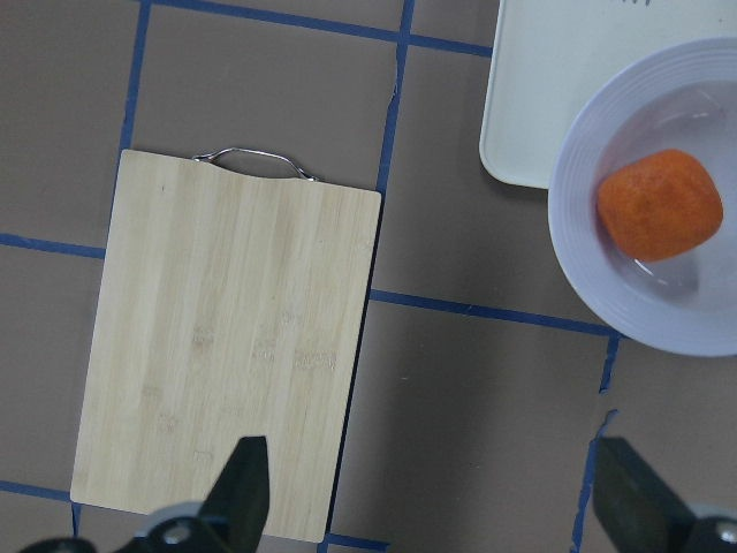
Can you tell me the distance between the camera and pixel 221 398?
1.632ft

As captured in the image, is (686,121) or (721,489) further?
(721,489)

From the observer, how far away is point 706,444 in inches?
19.82

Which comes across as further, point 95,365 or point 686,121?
point 95,365

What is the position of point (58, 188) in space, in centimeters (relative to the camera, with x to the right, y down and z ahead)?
(-29.3, -8.5, 49.9)

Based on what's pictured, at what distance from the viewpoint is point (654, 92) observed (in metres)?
0.379

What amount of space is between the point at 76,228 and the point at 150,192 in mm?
81

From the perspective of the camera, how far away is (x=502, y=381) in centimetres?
50.3

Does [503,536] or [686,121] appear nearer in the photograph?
[686,121]

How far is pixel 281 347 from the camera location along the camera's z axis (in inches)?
19.50

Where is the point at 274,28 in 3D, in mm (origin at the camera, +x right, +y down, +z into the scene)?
(-89, -231, 492)

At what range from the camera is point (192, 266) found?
493 mm

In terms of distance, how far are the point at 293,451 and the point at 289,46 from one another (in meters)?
0.375

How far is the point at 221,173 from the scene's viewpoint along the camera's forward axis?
489 mm

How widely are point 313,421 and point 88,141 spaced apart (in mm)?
335

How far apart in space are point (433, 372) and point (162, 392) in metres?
0.254

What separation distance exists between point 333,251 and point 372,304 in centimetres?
6.2

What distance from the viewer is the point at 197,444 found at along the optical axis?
1.638ft

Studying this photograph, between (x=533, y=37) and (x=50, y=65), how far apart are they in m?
0.448

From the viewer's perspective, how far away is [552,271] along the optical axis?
49.9cm

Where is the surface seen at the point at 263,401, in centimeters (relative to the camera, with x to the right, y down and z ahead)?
(-10.1, 11.4, 49.7)
